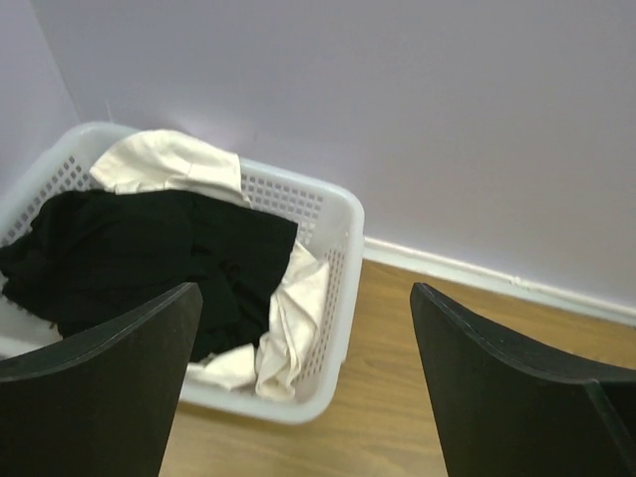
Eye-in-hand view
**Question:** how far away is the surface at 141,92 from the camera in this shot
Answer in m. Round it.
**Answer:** Looks like 0.43 metres.

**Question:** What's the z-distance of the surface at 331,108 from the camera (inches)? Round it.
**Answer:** 16 inches, roughly.

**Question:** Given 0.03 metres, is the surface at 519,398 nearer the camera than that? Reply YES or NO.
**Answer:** NO

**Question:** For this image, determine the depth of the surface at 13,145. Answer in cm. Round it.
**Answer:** Depth: 38 centimetres.

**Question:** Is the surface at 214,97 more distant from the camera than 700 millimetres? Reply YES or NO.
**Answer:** NO

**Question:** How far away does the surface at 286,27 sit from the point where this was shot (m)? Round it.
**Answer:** It's roughly 0.34 metres from the lens.

